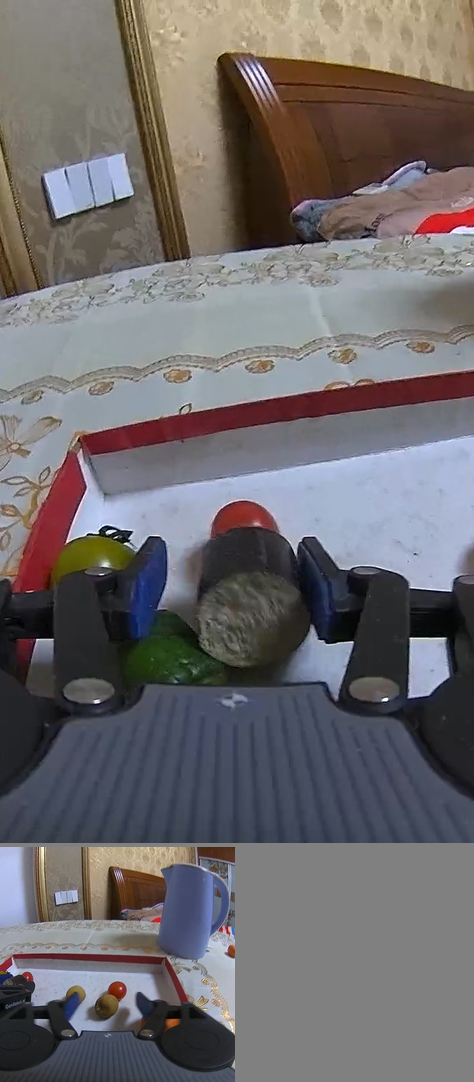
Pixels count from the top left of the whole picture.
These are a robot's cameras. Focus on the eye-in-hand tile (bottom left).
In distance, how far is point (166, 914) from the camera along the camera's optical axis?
0.311m

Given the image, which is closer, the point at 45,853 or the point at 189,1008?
the point at 189,1008

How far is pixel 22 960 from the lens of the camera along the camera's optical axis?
0.231 metres

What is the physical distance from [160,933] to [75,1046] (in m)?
0.353

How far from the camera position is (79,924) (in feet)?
1.675

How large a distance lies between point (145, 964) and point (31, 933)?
17.96 inches

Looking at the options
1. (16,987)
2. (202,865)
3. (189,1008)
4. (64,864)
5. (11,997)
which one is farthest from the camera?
(202,865)

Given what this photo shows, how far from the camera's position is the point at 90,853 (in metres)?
0.797

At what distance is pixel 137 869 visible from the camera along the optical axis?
116.4cm

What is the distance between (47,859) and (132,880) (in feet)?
2.586

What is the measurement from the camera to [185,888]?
24.3 centimetres

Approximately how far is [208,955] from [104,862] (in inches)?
43.14

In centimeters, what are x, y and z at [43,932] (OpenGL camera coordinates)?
(-27.7, 12.0, -44.2)

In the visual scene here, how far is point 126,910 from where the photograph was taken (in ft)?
3.494

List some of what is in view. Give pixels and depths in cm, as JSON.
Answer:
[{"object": "brown fruit", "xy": [107, 1005], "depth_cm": 14.8}, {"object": "red tomato", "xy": [116, 990], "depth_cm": 17.7}]

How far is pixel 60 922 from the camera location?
21.64 inches

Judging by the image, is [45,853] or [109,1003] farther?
[45,853]

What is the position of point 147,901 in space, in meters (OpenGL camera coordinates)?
(0.326, 0.659, -1.285)
